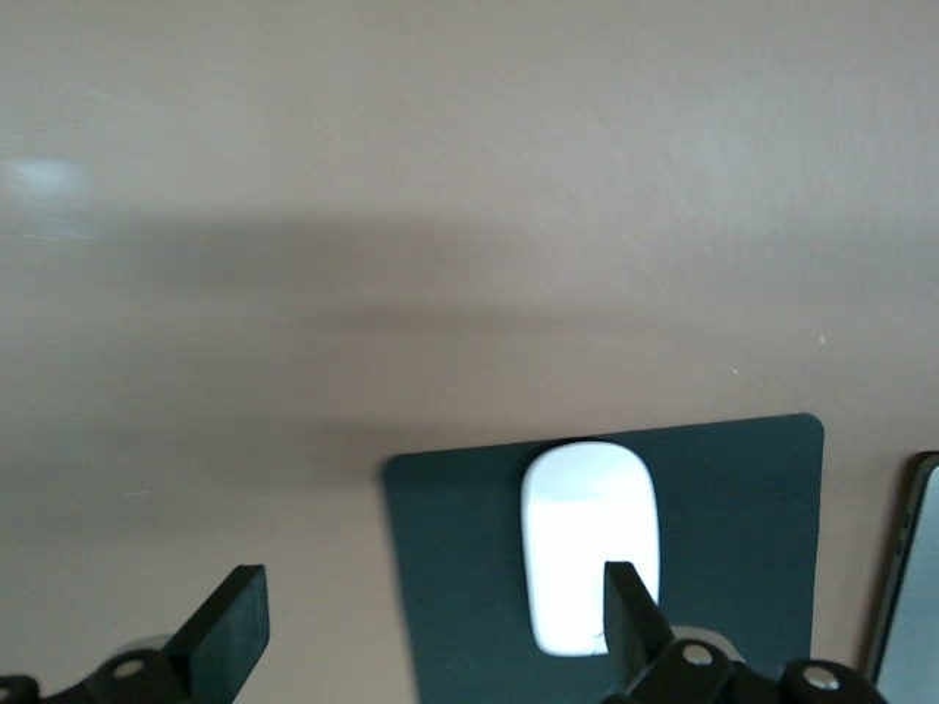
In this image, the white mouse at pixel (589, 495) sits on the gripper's right.
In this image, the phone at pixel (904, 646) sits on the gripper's right.
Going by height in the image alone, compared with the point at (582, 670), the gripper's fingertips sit higher.
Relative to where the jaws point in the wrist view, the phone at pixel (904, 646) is 9.2 cm down.
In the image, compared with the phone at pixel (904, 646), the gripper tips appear higher.
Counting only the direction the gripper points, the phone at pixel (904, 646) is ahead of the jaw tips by 11.2 cm.
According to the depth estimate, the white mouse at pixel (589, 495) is 25.3 cm from the camera.
